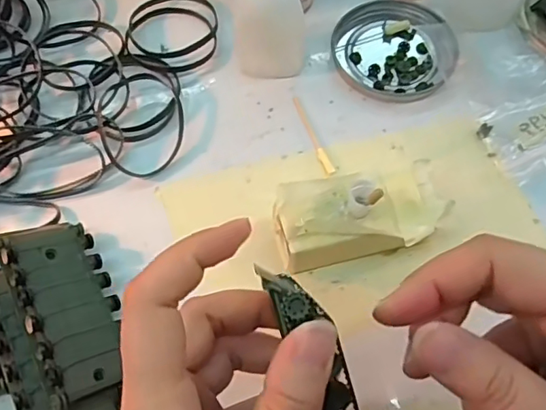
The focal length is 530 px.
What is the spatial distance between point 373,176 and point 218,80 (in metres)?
0.127

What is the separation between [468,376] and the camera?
0.548 ft

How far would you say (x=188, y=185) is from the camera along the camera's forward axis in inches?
12.07

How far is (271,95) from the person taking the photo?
333 mm

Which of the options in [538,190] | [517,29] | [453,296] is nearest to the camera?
[453,296]

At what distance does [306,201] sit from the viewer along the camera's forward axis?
0.865ft

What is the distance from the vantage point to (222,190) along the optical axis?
30.5 centimetres

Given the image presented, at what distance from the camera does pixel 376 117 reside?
32.5 cm

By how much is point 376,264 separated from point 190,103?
151 mm

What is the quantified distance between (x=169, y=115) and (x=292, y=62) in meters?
0.083

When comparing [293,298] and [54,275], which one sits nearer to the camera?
[293,298]

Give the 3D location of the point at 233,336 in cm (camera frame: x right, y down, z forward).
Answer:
(-1.6, 5.4, 22.1)

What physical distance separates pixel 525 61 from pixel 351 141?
12.7 cm

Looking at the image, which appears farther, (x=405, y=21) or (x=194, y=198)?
(x=405, y=21)

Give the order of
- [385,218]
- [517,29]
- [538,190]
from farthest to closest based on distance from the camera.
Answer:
[517,29] → [538,190] → [385,218]

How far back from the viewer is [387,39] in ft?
1.154

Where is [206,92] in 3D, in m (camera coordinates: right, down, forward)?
(-0.043, -0.072, 0.334)

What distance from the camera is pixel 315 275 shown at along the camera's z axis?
0.932 feet

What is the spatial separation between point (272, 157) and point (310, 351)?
16.2cm

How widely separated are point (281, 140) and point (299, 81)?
44 mm

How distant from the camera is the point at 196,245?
0.588 feet

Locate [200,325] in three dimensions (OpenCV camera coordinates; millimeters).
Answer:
(-28, 47, 209)

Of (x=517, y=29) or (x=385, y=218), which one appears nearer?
(x=385, y=218)
